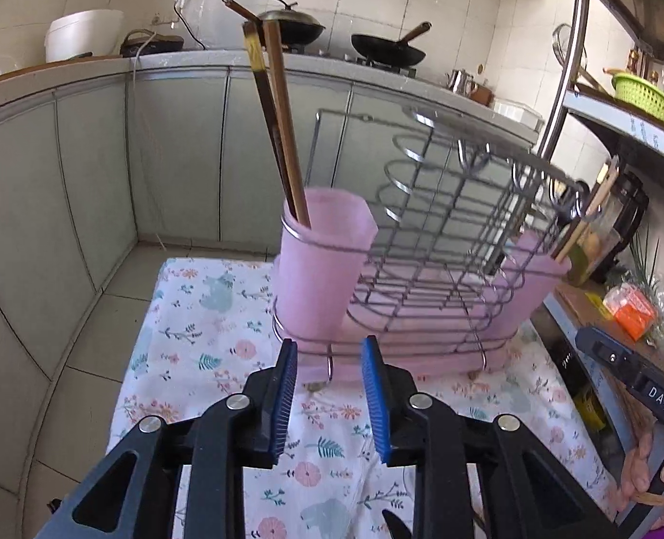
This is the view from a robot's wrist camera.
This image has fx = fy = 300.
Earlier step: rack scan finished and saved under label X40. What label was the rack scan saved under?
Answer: The rack scan was saved under label X40.
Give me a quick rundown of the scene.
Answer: It's a kitchen with a metal wire dish rack and pink cups sitting on a floral cloth in front of the gripper. Behind it is a curved counter with pans on top and pale cabinet panels below. On the right there are shelves with assorted kitchen items, and part of a person's hand is visible at the edge.
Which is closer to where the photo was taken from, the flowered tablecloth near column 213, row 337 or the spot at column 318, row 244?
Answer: spot at column 318, row 244
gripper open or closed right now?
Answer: Open, nothing between the jaws.
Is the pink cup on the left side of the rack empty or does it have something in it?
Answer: It has a couple of long wooden utensils standing in it.
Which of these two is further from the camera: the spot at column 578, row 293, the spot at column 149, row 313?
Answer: spot at column 578, row 293
